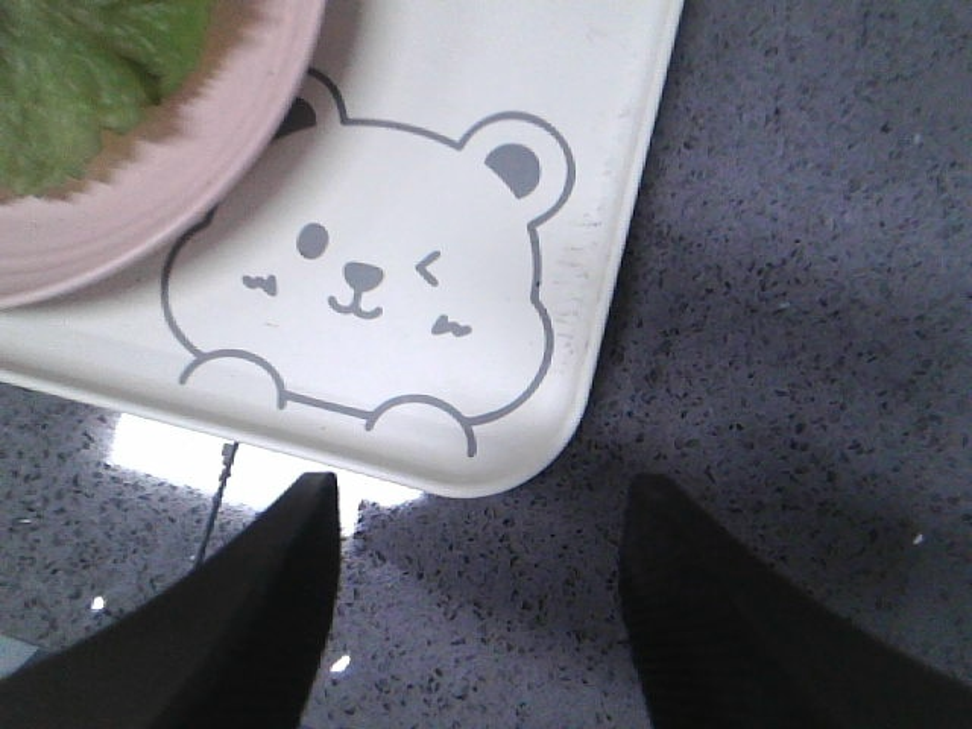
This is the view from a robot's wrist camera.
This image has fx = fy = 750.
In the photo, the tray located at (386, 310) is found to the left of the gripper.
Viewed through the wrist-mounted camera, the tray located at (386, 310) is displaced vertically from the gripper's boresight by 0.1 in up.
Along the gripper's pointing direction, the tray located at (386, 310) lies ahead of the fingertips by 4.0 in.
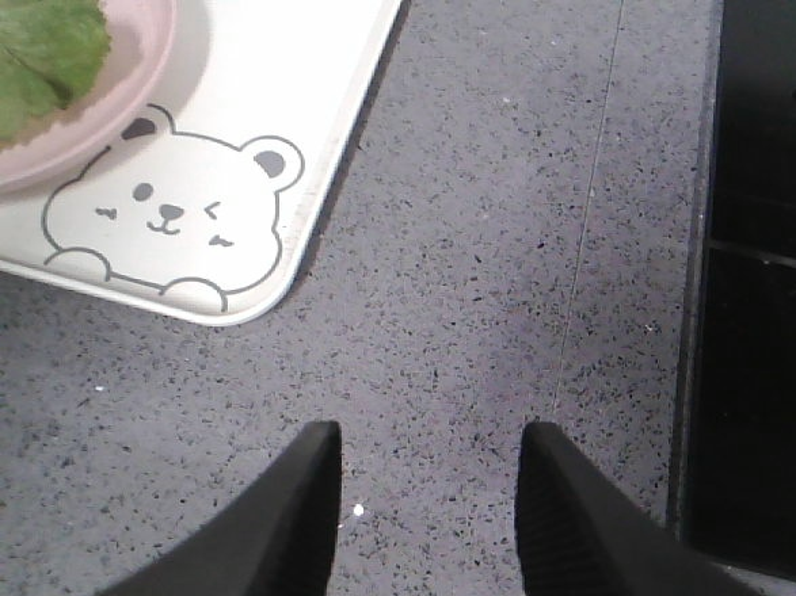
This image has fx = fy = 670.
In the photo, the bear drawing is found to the left of the gripper.
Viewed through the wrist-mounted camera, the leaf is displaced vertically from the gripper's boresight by 2.9 in up.
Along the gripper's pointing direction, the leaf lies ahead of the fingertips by 9.9 in.
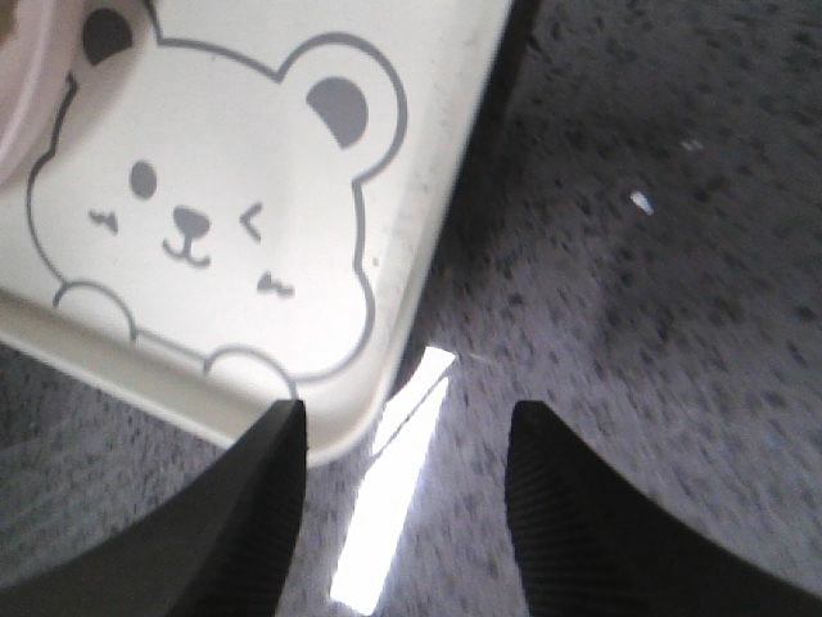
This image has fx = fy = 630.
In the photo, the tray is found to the left of the gripper.
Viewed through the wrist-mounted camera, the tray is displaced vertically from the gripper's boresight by 1.2 in up.
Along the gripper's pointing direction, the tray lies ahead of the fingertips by 2.6 in.
